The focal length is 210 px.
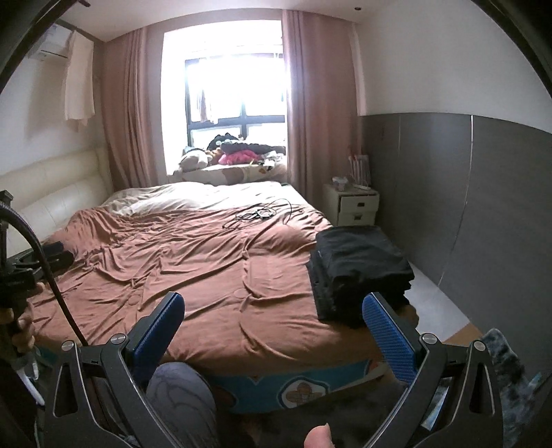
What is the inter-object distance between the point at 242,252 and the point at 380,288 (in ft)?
1.466

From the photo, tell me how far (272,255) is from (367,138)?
4.864ft

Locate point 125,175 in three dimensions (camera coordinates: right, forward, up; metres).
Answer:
(-1.178, 1.411, 0.465)

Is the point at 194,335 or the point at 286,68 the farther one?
the point at 286,68

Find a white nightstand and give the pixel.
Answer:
(353, 204)

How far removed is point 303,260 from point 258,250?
6.25 inches

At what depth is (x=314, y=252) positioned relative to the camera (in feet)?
2.066

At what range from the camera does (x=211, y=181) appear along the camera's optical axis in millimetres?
1591

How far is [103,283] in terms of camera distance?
1.798 ft

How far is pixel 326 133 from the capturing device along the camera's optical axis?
154.6 centimetres

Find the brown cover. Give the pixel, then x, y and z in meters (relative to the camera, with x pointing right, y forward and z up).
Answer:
[193, 269], at (-0.242, 0.634, -0.111)

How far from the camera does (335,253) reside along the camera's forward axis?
1.701 ft

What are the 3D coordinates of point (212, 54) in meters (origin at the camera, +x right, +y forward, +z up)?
(-0.591, 1.542, 1.758)

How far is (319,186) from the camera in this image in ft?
5.571

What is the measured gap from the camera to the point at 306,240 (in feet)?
2.458

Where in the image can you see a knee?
(179,389)

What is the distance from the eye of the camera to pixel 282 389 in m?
0.440

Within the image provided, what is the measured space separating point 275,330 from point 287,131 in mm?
1438

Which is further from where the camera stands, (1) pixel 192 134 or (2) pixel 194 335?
(1) pixel 192 134

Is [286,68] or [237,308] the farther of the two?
[286,68]
